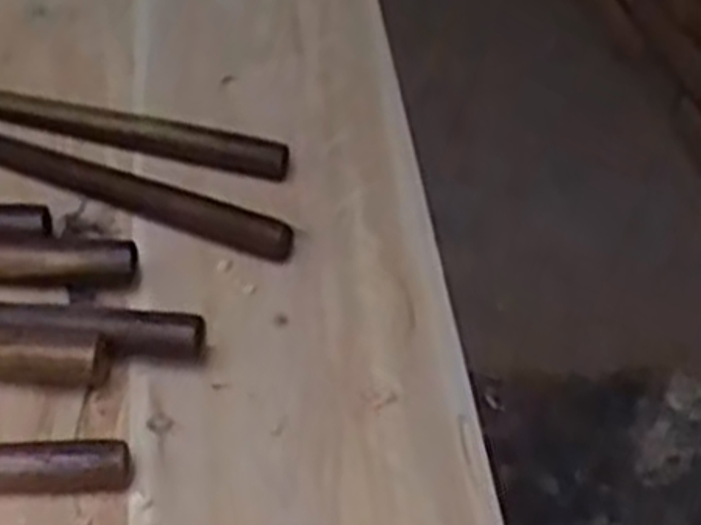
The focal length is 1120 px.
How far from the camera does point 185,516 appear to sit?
0.40 metres

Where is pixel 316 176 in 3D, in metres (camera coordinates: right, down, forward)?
(-0.017, -0.042, 0.546)

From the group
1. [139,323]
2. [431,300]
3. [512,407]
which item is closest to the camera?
[139,323]

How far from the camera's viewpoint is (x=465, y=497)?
1.389ft

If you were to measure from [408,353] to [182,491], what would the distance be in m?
0.12

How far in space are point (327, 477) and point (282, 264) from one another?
0.11 meters

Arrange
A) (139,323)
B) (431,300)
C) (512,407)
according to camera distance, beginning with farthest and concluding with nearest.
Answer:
(512,407), (431,300), (139,323)

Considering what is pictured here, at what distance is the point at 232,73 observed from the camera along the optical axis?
0.60 meters

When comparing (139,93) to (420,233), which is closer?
(420,233)

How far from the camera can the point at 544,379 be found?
0.57 meters

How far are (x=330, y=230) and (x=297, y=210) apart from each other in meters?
0.02

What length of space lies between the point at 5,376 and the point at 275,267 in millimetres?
130

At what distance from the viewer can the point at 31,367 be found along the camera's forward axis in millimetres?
420

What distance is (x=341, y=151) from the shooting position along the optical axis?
56.0 centimetres

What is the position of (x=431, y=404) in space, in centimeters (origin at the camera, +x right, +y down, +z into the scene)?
(3.2, 5.7, 45.2)

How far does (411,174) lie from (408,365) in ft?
0.40

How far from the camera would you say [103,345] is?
429 mm

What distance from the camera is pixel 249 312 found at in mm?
477

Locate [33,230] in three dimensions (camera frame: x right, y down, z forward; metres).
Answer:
(-0.134, -0.014, 0.471)

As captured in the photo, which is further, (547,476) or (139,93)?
(139,93)

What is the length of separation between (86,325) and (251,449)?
8.1 cm

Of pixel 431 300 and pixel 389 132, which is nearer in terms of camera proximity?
pixel 431 300

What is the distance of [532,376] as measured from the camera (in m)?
0.57
